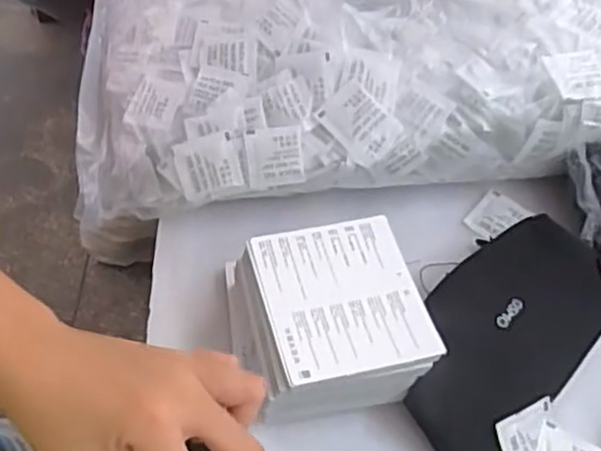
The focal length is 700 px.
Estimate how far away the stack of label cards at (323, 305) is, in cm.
43.0
